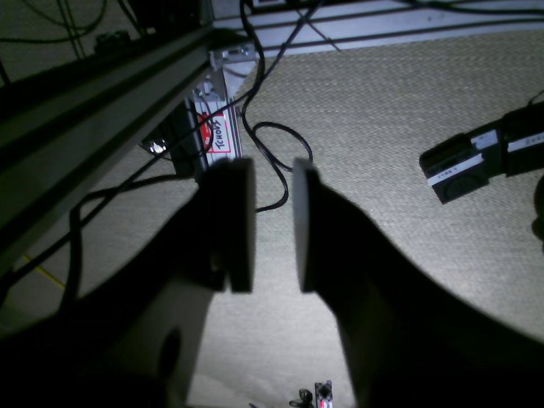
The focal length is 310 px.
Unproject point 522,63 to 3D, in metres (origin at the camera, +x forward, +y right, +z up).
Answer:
(0.608, 0.496, 0.279)

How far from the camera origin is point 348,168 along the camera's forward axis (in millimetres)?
762

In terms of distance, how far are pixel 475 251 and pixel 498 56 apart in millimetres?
514

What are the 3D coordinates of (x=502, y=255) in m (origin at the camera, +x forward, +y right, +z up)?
(0.867, 0.650, -0.144)

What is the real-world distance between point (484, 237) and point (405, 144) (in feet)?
1.229

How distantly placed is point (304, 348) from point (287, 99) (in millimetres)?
984

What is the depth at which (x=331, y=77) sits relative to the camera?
655 millimetres

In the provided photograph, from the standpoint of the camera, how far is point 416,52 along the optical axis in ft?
2.016

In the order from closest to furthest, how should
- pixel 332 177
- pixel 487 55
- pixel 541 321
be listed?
1. pixel 487 55
2. pixel 332 177
3. pixel 541 321

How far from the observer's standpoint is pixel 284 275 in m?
1.024

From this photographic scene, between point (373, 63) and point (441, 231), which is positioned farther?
point (441, 231)

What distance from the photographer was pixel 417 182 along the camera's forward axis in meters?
0.765

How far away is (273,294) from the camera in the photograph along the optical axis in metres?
1.081

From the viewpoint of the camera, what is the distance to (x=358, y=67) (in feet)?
2.099

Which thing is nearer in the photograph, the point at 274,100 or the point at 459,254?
the point at 274,100

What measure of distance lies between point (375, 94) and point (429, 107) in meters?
0.121

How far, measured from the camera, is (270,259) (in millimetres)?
989

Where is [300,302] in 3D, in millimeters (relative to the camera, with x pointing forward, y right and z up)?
(1097, 101, -350)

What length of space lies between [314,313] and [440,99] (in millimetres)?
796

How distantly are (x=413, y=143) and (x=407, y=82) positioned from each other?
14.0cm

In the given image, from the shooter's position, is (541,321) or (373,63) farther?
(541,321)

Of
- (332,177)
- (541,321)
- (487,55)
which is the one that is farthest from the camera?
(541,321)

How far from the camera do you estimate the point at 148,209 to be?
1.021 metres
